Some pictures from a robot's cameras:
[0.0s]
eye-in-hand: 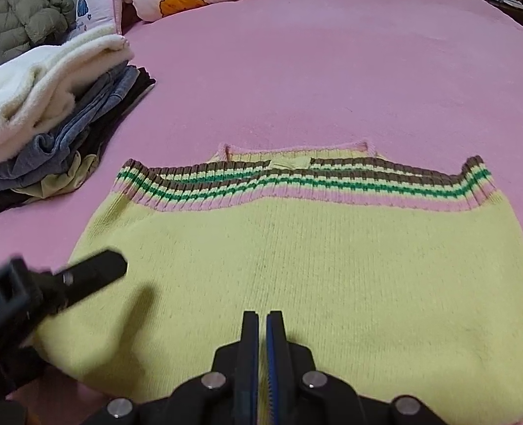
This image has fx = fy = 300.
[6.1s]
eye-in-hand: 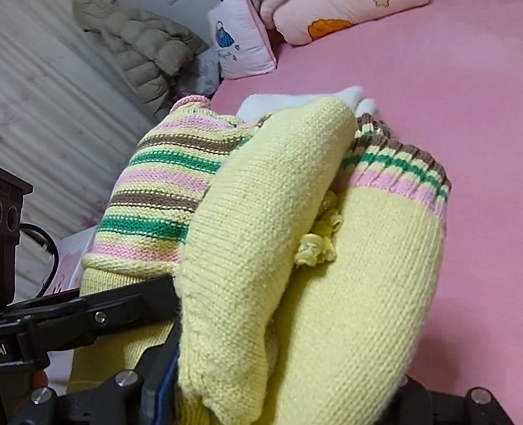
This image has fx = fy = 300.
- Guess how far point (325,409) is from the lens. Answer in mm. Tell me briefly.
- Estimated at 69 millimetres.
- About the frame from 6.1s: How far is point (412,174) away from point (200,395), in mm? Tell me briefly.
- 103 millimetres or so.
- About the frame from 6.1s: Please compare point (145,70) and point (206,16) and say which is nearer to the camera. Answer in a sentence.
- Point (145,70) is the nearer one.
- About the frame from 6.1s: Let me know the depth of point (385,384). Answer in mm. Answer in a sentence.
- The depth is 69 millimetres.
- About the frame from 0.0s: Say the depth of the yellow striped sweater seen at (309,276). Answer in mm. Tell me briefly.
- 162 millimetres.
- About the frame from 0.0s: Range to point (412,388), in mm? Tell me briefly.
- About 107 millimetres from the camera.
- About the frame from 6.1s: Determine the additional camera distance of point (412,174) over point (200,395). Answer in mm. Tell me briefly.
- Approximately 22 millimetres.
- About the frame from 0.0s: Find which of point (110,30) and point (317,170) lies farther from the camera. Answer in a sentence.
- Point (110,30) is more distant.
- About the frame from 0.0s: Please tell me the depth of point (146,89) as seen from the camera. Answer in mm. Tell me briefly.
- 456 millimetres or so.
